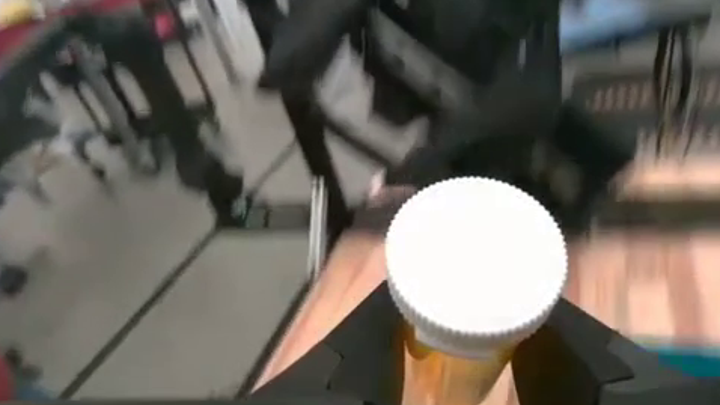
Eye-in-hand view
Query: Width across the white cap, please. Report lengths in millimetres.
Result: About 26 millimetres.
